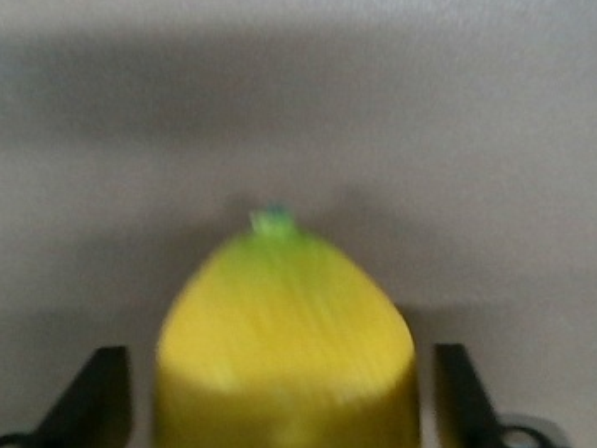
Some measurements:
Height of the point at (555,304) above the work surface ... 0 mm
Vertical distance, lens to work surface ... 158 mm
